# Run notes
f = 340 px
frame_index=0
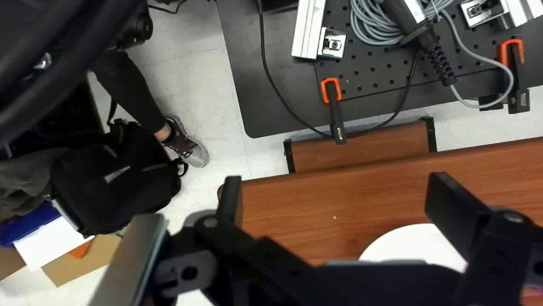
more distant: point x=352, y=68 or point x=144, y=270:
point x=352, y=68
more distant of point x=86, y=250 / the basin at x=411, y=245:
point x=86, y=250
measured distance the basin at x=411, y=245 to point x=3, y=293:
254.9 centimeters
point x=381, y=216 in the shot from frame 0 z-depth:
55.3 centimeters
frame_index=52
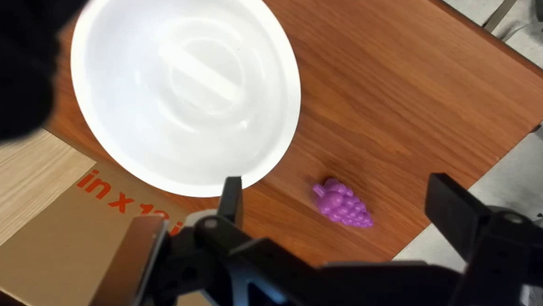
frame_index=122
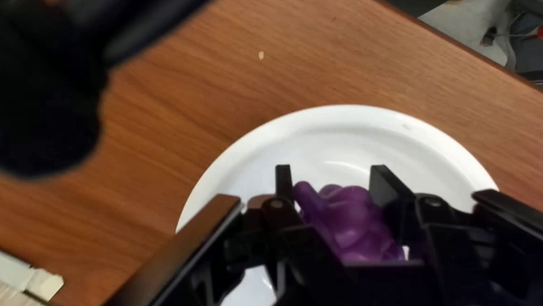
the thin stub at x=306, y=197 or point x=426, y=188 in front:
the thin stub at x=306, y=197
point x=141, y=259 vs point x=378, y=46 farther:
point x=141, y=259
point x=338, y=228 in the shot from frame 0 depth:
57.1 centimeters
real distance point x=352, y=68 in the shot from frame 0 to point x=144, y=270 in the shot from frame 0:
53.9 centimeters
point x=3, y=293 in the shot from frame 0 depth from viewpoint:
213.0 centimeters
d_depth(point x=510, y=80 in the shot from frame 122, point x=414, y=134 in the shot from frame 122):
4.6 centimeters
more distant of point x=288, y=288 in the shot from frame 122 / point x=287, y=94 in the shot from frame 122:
point x=287, y=94 in the shot from frame 122
